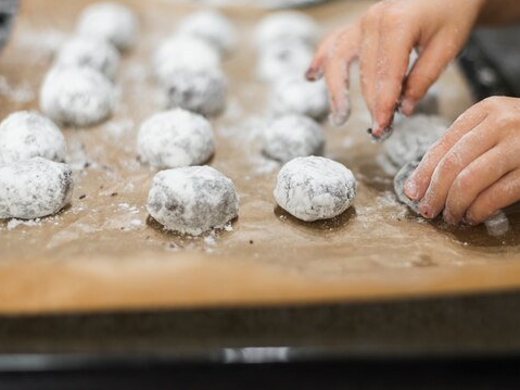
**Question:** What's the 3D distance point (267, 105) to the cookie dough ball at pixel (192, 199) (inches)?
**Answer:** 6.1 inches.

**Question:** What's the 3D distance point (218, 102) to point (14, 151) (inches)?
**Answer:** 4.9 inches.

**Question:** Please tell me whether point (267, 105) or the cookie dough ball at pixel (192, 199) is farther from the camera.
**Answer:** Point (267, 105).

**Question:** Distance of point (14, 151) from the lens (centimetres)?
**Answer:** 52.7 centimetres.

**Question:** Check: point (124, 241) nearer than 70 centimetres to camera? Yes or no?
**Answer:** Yes.

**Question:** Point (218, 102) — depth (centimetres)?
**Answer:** 60.8 centimetres.

